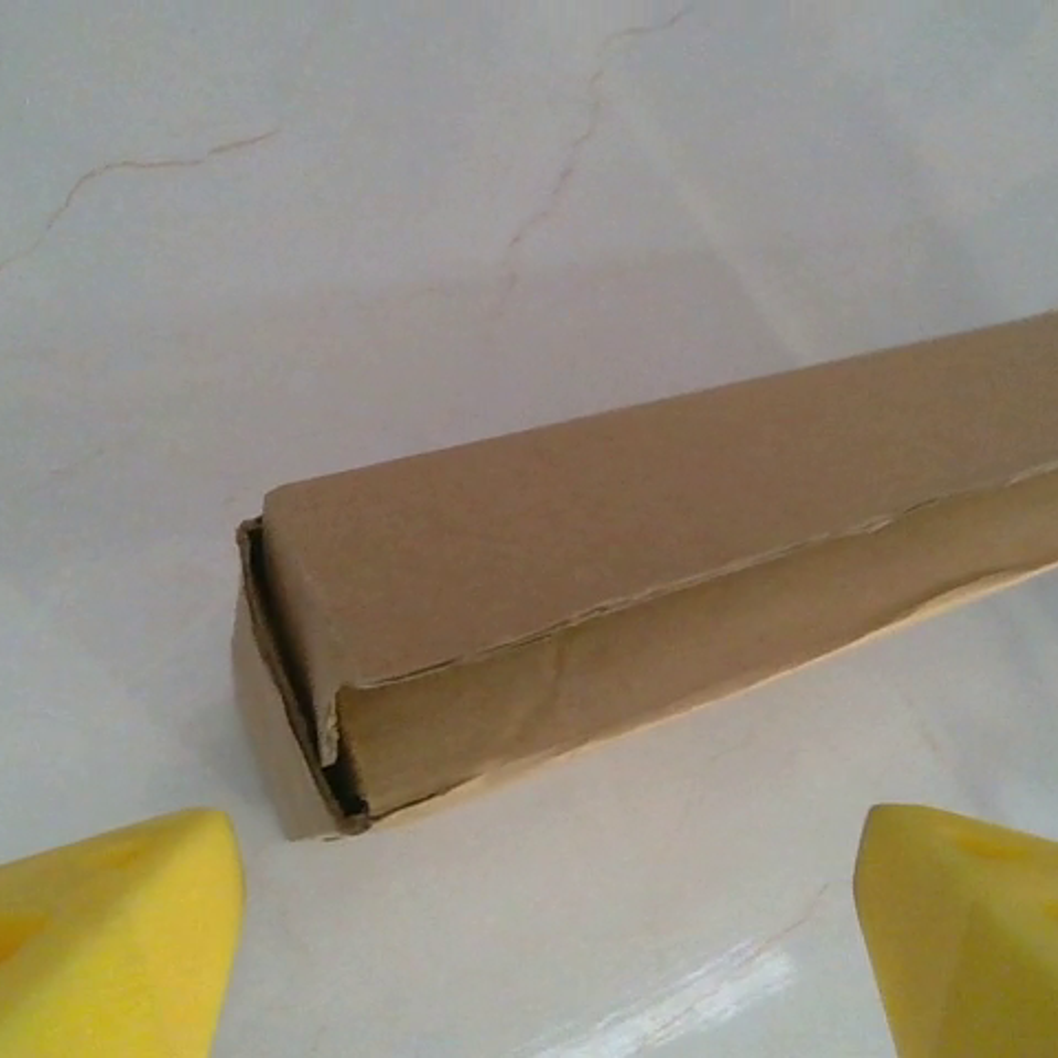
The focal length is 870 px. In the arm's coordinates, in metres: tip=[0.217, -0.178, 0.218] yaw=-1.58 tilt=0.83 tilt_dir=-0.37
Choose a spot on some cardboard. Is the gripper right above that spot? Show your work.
Cardboard: at (472, 611)
Going straight down, the gripper lands at: (320, 827)
Gap right in the image ≈ -0.001 m
Gap up in the image ≈ 0.031 m
Image right, in the arm's axes = (cos(yaw), sin(yaw)) = (cos(-1.58), sin(-1.58)) = (-0.009, -1.000)
Image up, in the arm's axes = (-sin(yaw), cos(yaw)) = (1.000, -0.009)
Move = gap right · image right + gap up · image up = -0.001 · (-0.009, -1.000) + 0.031 · (1.000, -0.009) = (0.031, 0.001) m
Goal = tip + move = (0.217, -0.178) + (0.031, 0.001) = (0.248, -0.177) m
Length of the move = √(0.031² + 0.001²) = 0.031 m
Lined up (within 0.02 m)? 0.031 ≥ 0.02, so no
